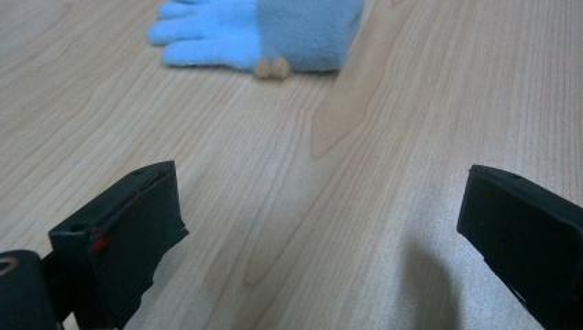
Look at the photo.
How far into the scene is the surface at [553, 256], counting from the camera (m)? 0.062 metres
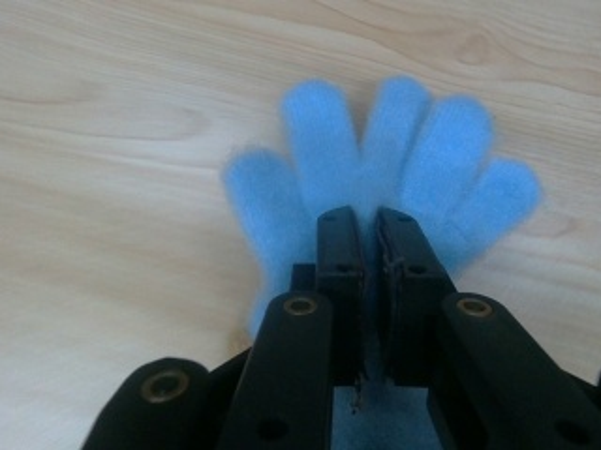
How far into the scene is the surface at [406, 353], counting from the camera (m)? 0.076 metres
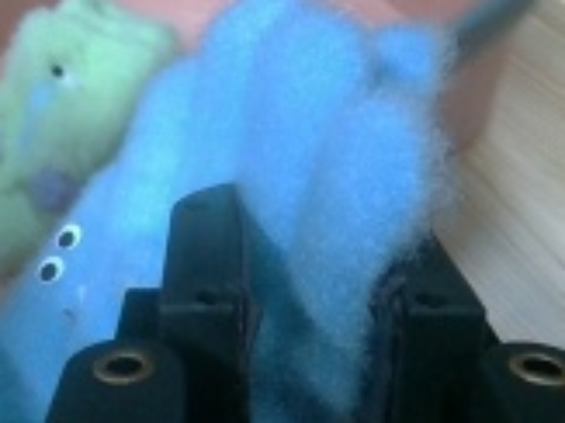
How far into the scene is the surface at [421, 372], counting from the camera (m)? 0.078 metres
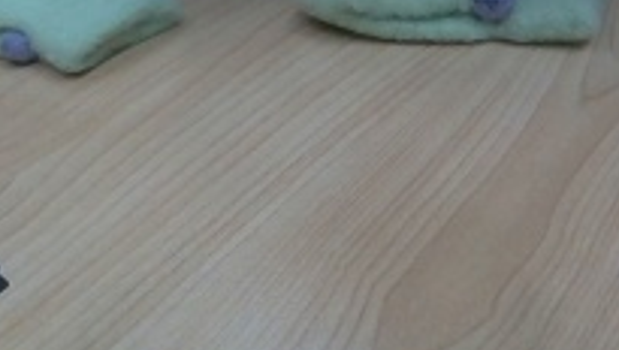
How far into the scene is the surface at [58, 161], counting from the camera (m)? 0.212 metres
